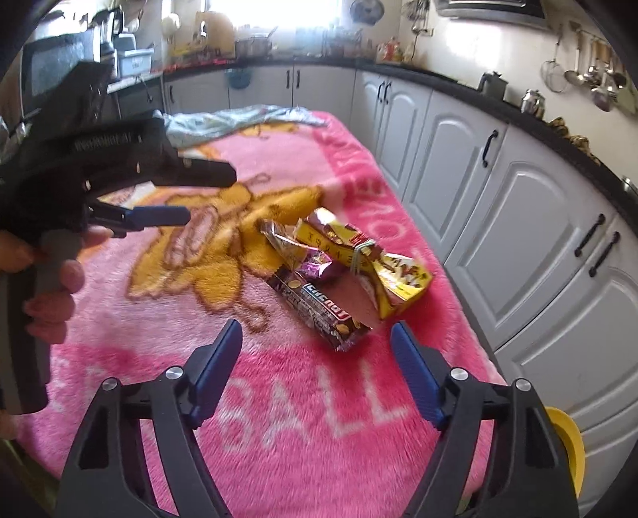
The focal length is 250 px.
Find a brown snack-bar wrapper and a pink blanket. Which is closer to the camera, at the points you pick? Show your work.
Brown snack-bar wrapper: pixel (322, 315), depth ≈ 16.4 cm
Pink blanket: pixel (313, 430), depth ≈ 12.2 cm
Comparison: 12.2 < 16.4
Answer: pink blanket
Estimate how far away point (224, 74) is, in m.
1.106
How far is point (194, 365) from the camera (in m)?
0.078
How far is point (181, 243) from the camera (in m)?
0.219
